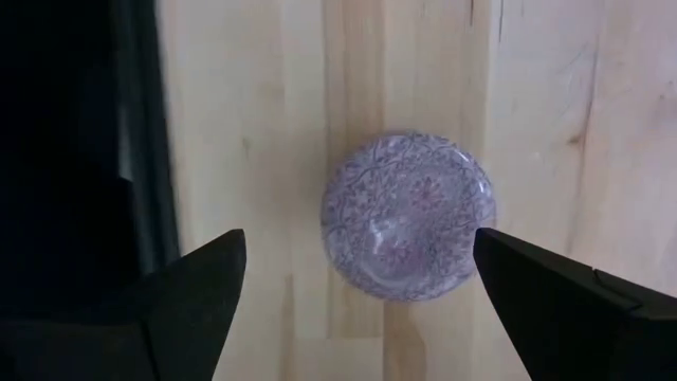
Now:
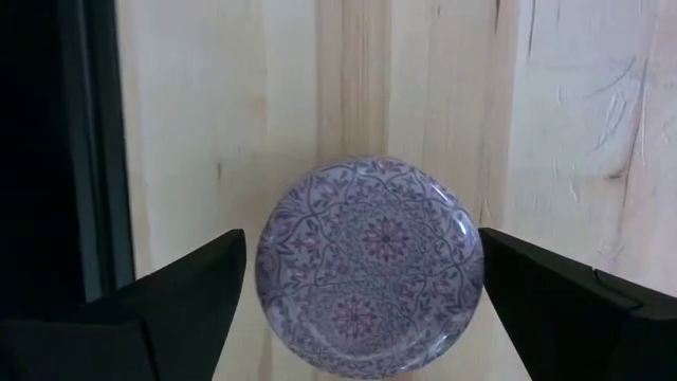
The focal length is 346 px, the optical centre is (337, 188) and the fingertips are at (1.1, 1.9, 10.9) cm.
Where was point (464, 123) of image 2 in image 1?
[448, 100]
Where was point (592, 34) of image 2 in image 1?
[552, 25]
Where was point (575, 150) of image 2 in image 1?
[541, 120]
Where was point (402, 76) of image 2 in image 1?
[394, 65]
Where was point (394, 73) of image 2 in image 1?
[387, 62]
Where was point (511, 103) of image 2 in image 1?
[487, 83]
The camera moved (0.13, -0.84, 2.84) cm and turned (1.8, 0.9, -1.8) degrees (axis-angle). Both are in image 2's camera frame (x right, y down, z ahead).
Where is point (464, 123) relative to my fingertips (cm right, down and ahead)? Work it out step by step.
Same point in image 1: (448, 100)
Lens distortion: small
With the camera's turn undone = (448, 100) rotated by (-1.8, -0.9, 1.8) degrees = (444, 115)
Parallax in x = 444 - 464 = -20 px
Pixels from centre = 444 - 337 = 107 px
Depth = (focal length × move right - pixels from centre × move ahead) / parallax = (346 × 0.13 - 107 × 2.84) / (-20) = (44.98 - 303.88) / (-20) = -258.9 / (-20) = 12.9 cm
Right of the camera = (x - centre x) × depth / focal length = (464 - 337) × 12.9 / 346 = 4.7 cm
Down from the camera = (y - centre y) × depth / focal length = (123 - 188) × 12.9 / 346 = -2.4 cm
From the fingertips = (right, down, depth) - fingertips = (4.7, -2.4, 12.9) - (1.1, 1.9, 10.9) = (3.6, -4.3, 2.0) cm
Between the fingers? no
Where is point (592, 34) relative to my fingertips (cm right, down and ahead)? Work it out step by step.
Same point in image 1: (552, 25)
Lens distortion: small
With the camera's turn undone = (552, 25) rotated by (-1.8, -0.9, 1.8) degrees = (546, 46)
Parallax in x = 546 - 592 = -46 px
Pixels from centre = 546 - 337 = 209 px
Depth = (focal length × move right - pixels from centre × move ahead) / parallax = (346 × 0.13 - 209 × 2.84) / (-46) = (44.98 - 593.56) / (-46) = -548.58 / (-46) = 11.9 cm
Right of the camera ≈ 8.9 cm
Down from the camera ≈ -5.4 cm
From the fingertips = (right, down, depth) - fingertips = (8.9, -5.4, 11.9) - (1.1, 1.9, 10.9) = (7.8, -7.3, 1.0) cm
Between the fingers? no
